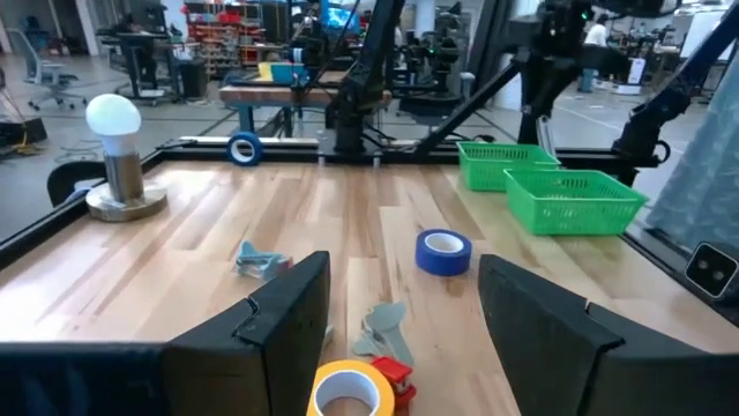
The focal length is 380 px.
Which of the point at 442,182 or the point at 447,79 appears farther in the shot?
the point at 447,79

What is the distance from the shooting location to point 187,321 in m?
0.333

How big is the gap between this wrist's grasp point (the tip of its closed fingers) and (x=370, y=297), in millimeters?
266

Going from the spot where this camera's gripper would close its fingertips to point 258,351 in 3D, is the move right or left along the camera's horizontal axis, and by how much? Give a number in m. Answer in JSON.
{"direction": "left", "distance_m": 0.028}

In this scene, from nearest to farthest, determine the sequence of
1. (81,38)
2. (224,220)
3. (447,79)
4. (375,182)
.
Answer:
(224,220)
(375,182)
(447,79)
(81,38)

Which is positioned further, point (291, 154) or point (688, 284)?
point (291, 154)

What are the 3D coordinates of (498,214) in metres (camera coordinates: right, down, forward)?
(0.184, 0.004, 0.544)

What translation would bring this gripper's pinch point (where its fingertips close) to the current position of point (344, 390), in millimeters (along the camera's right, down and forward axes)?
(-29, 108, 155)

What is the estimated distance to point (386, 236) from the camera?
47.9cm

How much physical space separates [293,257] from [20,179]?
3509 millimetres

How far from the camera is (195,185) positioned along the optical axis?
2.061 feet

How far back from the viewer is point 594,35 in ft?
1.630

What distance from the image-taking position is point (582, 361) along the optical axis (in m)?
0.063

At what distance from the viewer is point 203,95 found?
404.4cm

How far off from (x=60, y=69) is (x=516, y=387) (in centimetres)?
532.0

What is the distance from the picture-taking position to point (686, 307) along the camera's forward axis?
35.7cm

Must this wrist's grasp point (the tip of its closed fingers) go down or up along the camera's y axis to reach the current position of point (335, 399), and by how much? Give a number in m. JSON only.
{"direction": "down", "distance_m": 0.114}

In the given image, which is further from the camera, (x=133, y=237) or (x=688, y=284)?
(x=133, y=237)

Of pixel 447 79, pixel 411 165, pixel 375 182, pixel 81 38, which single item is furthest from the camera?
pixel 81 38

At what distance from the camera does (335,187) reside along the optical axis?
24.71 inches

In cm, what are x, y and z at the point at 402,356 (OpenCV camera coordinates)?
(2.3, 11.2, 28.7)

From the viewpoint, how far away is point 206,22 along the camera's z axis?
374.8 cm

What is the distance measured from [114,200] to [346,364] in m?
0.439

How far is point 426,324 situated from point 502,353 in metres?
0.253

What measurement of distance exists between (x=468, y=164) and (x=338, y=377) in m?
0.438

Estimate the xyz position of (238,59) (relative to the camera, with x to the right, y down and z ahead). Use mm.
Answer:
(-1390, -1583, 3875)

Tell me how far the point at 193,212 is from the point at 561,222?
51.0cm
